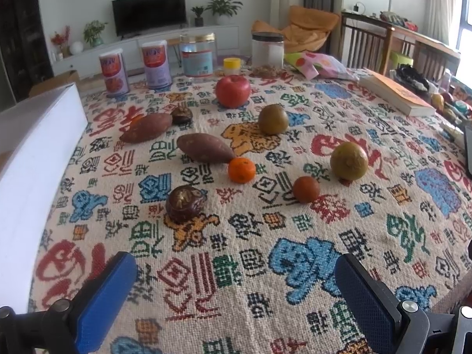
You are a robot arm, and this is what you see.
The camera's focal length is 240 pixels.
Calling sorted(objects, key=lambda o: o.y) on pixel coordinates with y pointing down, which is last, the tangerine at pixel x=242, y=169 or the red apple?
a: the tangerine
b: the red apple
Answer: a
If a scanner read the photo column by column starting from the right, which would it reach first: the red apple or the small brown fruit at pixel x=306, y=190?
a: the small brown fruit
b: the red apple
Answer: a
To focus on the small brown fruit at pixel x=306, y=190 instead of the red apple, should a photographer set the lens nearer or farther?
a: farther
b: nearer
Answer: b
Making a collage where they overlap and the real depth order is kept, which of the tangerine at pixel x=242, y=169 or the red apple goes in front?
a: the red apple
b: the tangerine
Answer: b
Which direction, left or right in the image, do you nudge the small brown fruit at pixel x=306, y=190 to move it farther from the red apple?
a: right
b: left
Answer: a
